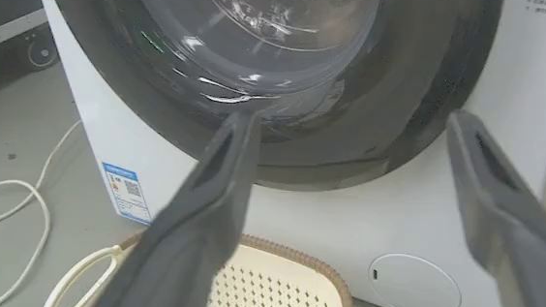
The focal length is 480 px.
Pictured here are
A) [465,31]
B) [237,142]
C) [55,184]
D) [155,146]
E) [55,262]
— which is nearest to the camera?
[237,142]

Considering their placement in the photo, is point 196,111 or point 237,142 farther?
point 196,111

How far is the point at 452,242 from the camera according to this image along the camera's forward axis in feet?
1.656

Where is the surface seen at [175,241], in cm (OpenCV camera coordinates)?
(-1.6, 1.4, 8.2)

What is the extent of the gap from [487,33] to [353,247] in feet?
1.137

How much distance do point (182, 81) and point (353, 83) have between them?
21.4cm

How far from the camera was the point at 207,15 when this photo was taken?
550mm

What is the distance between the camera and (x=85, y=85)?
672 millimetres

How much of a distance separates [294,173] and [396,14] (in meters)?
0.206

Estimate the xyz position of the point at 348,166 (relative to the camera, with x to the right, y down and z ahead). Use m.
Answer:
(0.072, 0.012, 0.453)

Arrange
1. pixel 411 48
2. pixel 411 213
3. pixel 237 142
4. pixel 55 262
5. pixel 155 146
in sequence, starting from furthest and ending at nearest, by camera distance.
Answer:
pixel 55 262 → pixel 155 146 → pixel 411 213 → pixel 411 48 → pixel 237 142

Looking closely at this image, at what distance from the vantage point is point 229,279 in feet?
2.082

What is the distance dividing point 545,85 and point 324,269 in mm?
303

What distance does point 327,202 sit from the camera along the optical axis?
56.5 centimetres

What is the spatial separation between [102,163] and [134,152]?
8.8 centimetres

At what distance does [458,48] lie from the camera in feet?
1.083

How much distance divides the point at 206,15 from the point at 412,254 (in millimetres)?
366

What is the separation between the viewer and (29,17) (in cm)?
129.5

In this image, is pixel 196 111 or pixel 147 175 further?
pixel 147 175

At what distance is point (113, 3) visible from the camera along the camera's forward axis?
53.3cm

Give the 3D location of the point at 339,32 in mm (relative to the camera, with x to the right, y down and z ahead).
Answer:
(66, -121, 462)

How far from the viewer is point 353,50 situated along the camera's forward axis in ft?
1.452
